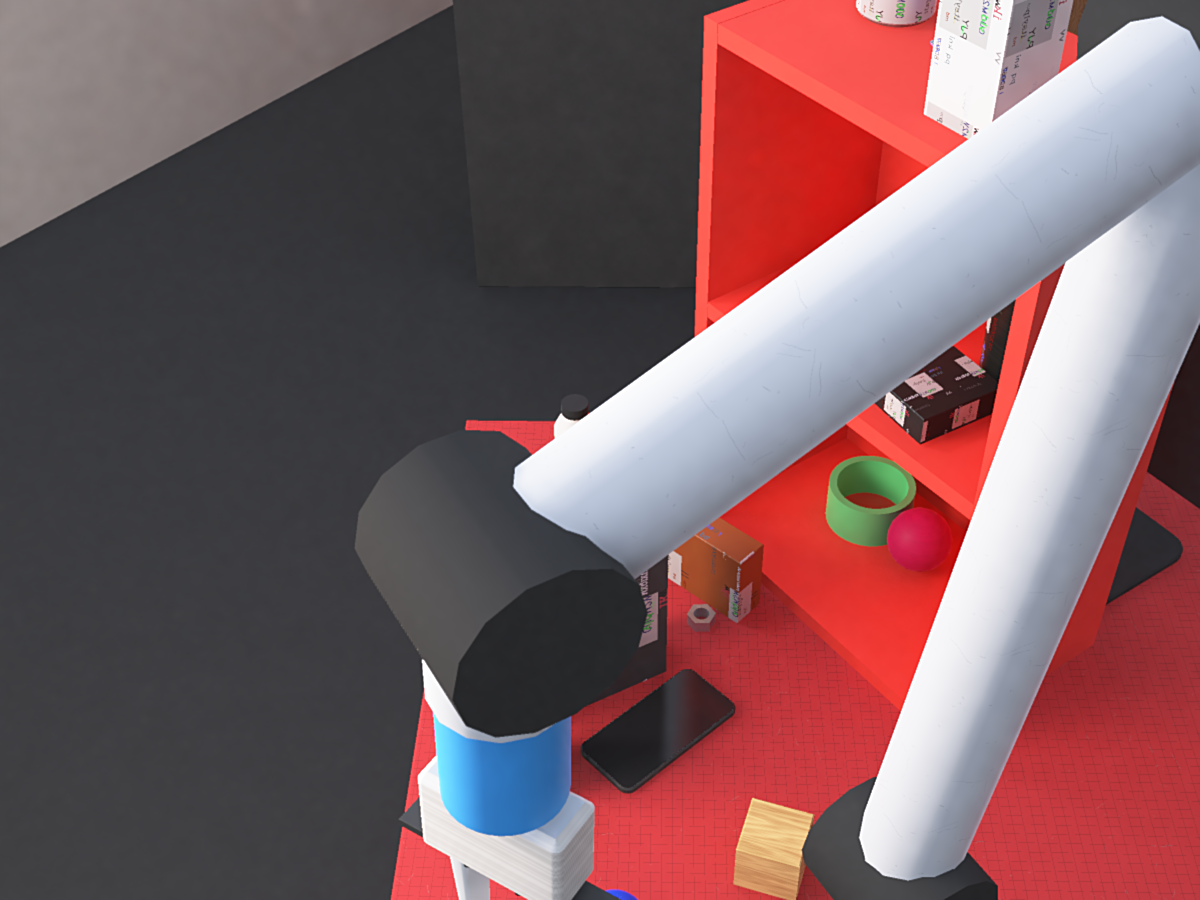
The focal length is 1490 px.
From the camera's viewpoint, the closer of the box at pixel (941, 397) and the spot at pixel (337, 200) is the box at pixel (941, 397).
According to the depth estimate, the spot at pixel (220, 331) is 3.25 m from the camera.
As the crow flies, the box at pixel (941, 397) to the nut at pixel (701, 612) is 0.39 m.
